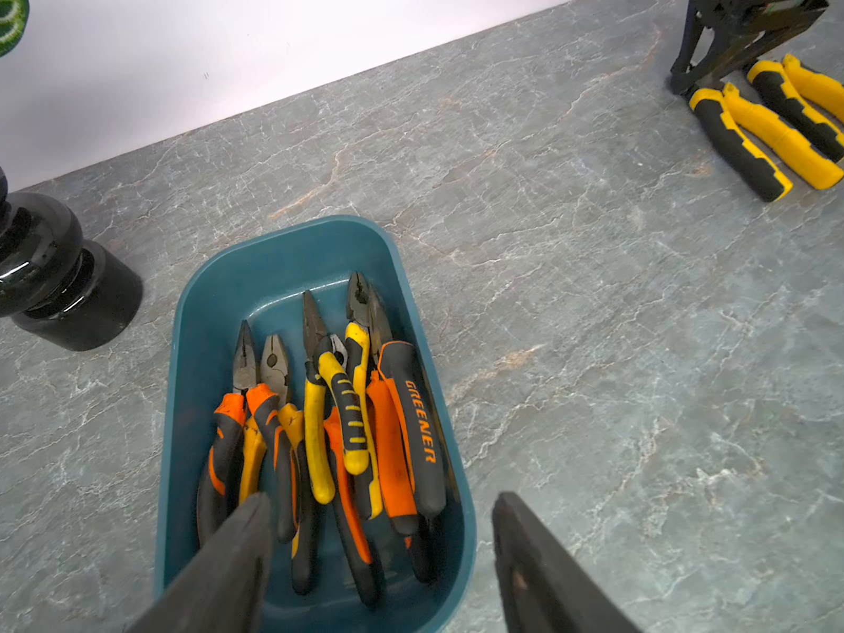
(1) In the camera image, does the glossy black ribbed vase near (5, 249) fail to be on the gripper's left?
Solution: no
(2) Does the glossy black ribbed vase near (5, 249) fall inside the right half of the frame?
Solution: no
